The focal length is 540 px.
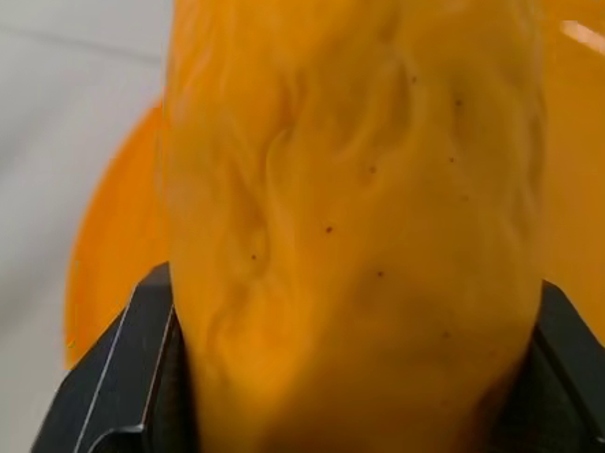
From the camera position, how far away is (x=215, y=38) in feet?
0.202

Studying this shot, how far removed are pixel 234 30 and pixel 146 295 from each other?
1.41 inches

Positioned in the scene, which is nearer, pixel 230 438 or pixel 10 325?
pixel 230 438

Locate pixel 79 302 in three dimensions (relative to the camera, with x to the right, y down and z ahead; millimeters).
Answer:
(-80, 27, 186)

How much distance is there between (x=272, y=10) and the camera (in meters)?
0.059

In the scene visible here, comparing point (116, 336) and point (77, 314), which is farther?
point (77, 314)

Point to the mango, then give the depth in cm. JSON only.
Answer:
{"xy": [353, 213], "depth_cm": 5.7}

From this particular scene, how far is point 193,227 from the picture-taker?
0.207ft

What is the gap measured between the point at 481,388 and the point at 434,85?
0.035 m

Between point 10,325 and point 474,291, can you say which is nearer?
point 474,291

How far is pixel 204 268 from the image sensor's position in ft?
0.205

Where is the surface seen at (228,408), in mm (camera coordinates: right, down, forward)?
(-9, 21, 61)

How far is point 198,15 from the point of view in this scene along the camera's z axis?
6.4cm

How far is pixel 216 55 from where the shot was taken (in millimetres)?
61

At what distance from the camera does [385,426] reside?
0.061m

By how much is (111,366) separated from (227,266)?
0.060 ft

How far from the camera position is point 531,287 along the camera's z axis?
6.5cm
